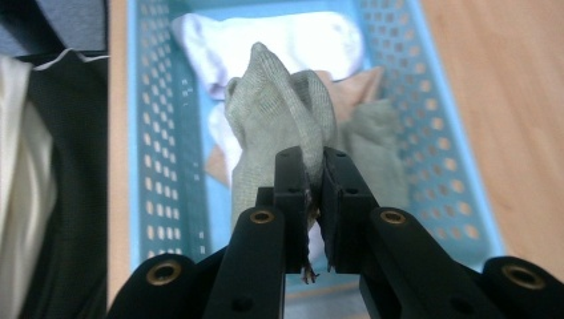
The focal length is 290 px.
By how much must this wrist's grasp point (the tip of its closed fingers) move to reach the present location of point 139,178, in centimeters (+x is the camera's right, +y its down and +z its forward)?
(-9.3, 0.5, 5.8)

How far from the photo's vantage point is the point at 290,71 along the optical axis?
272mm

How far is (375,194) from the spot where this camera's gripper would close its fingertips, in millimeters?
108

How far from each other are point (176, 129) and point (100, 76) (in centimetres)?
13.9

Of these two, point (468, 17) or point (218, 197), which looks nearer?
point (218, 197)

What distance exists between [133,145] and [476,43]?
0.35 metres

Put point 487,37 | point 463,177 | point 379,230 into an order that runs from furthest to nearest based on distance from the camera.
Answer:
point 487,37, point 463,177, point 379,230

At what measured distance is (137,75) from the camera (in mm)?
190

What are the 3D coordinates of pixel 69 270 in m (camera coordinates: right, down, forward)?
(-0.180, 0.095, 0.244)

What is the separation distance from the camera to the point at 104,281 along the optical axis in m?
0.26

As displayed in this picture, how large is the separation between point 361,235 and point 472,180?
14.1 cm

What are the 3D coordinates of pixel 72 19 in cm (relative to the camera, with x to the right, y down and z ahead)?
(-73.1, -49.0, 100.3)

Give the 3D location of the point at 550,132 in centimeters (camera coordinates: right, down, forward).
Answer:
(26.7, -2.7, 28.6)

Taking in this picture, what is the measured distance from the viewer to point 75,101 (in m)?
0.28

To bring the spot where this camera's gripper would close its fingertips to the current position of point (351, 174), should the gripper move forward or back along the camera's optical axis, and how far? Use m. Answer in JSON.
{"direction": "back", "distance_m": 0.026}

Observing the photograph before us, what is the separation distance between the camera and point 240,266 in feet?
0.18

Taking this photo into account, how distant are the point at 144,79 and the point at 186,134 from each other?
0.234 ft

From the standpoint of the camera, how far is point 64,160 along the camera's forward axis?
25.6cm

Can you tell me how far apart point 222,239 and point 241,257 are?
19.0cm

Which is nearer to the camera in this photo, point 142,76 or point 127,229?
point 142,76

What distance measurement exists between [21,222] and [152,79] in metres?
0.16

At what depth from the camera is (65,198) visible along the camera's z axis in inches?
9.91

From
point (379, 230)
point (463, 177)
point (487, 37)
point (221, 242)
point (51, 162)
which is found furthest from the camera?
point (487, 37)

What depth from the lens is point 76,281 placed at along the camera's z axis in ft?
0.81

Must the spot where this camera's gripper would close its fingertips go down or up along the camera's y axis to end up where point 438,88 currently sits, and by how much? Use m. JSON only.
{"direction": "up", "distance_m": 0.056}

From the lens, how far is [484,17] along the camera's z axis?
32.0 centimetres
